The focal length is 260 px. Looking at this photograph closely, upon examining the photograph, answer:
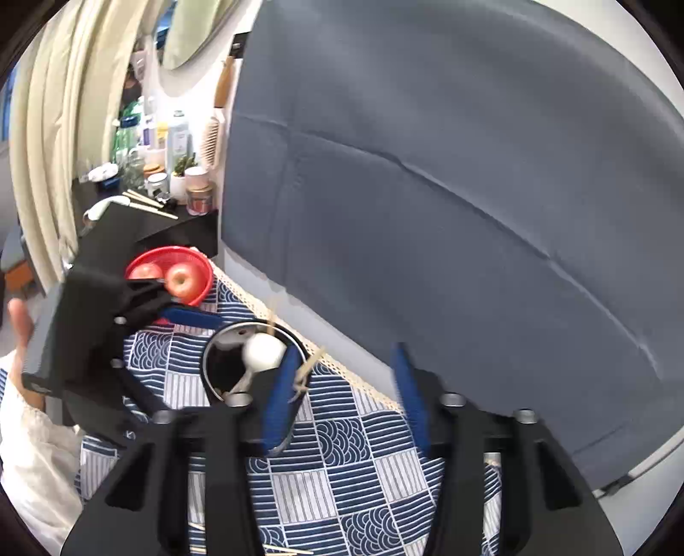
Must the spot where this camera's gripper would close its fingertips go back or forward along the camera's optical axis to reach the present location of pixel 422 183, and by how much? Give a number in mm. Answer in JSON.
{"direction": "forward", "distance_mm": 160}

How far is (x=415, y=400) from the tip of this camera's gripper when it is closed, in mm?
51

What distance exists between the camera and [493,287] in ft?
0.945

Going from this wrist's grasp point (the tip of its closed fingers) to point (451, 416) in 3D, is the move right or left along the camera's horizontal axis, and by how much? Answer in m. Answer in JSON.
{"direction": "right", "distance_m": 0.034}

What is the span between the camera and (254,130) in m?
0.401

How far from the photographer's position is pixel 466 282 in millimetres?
308

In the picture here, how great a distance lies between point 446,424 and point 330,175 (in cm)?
35.3

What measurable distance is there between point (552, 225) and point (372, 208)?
0.232 m

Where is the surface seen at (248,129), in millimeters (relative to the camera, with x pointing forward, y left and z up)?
(407, 174, 290)

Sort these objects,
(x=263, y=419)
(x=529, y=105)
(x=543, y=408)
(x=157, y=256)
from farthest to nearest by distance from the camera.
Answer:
(x=157, y=256)
(x=543, y=408)
(x=529, y=105)
(x=263, y=419)

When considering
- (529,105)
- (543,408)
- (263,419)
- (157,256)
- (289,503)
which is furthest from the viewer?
(157,256)

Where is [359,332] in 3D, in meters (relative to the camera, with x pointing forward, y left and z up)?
(0.457, -0.031, -0.084)

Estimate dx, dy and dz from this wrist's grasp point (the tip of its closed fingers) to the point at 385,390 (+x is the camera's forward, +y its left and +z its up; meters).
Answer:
(0.291, -0.074, -0.143)

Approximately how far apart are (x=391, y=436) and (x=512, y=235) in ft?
1.088

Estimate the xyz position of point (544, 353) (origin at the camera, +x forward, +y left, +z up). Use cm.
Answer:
(27.1, -27.7, -9.4)

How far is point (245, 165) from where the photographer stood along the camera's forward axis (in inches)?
17.65

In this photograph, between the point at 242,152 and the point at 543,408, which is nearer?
the point at 543,408

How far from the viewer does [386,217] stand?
335 millimetres

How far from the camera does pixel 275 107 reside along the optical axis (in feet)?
1.160

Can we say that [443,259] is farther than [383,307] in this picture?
No

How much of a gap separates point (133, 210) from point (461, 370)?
774 millimetres

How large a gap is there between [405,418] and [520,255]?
0.305 metres

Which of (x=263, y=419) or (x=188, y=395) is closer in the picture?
(x=263, y=419)

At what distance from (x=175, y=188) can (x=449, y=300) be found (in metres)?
0.628

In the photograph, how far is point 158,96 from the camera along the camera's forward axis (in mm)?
528

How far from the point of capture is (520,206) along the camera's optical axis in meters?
0.233

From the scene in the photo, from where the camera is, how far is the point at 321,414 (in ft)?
1.184
